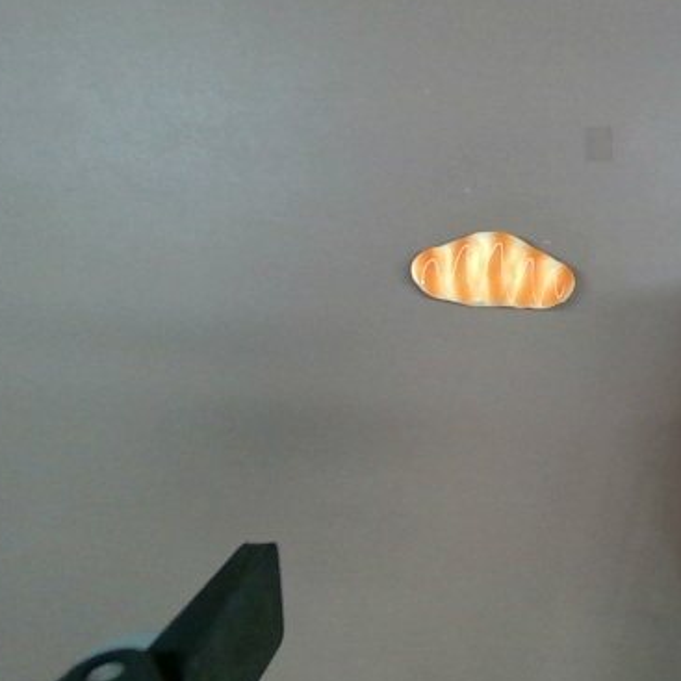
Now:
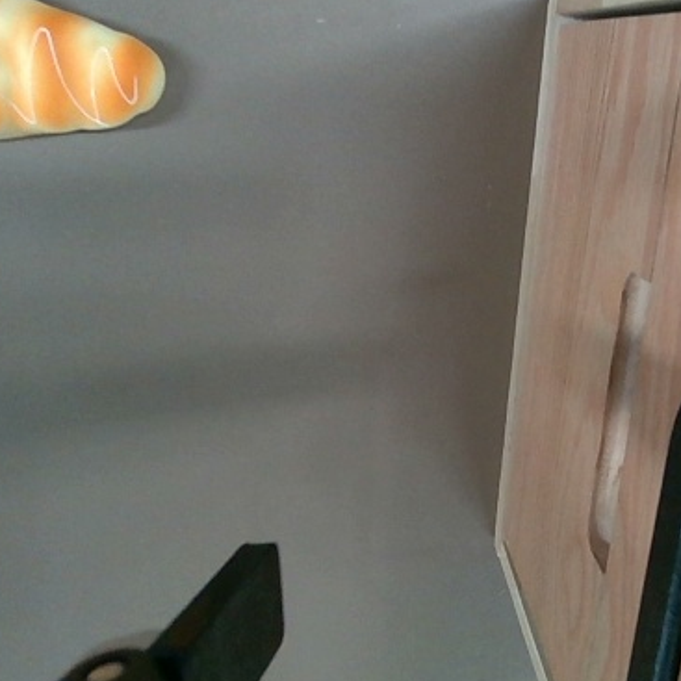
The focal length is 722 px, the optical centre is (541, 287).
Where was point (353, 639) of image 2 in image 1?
[590, 670]
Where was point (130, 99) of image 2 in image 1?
[558, 296]
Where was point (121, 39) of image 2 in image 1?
[561, 266]
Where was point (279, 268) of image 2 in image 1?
[604, 399]
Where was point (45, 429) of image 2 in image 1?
[455, 469]
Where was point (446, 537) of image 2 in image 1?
[668, 609]
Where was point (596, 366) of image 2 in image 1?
out of view
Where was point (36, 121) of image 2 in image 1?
[513, 301]
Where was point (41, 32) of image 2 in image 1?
[529, 260]
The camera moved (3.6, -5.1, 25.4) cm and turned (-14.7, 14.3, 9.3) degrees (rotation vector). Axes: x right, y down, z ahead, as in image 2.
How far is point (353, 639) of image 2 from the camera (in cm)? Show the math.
Match in image 1: (590, 670)
Lens distortion: small
Without the rotation = (590, 670) rotated by (14.7, -14.3, -9.3) degrees = (454, 461)
Disparity in y = 461 − 639 = -178 px
Pixels from centre = 461 − 287 = 174 px
Depth = (focal length × move down − pixels from centre × move ahead) ÷ disparity = (722 × (-5.1) − 174 × 25.4) ÷ (-178) = (-3682.2 − 4419.6) ÷ (-178) = -8101.8 ÷ (-178) = 45.5 cm
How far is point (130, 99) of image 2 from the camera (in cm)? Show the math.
Match in image 1: (558, 296)
Lens distortion: small
Without the rotation = (558, 296) rotated by (14.7, -14.3, -9.3) degrees = (358, 117)
Disparity in x = 358 − 130 = 228 px
Pixels from centre = 358 − 541 = -183 px
Depth = (focal length × move right − pixels from centre × move ahead) ÷ disparity = (722 × 3.6 − (-183) × 25.4) ÷ 228 = (2599.2 − (-4648.2)) ÷ 228 = 7247.4 ÷ 228 = 31.8 cm
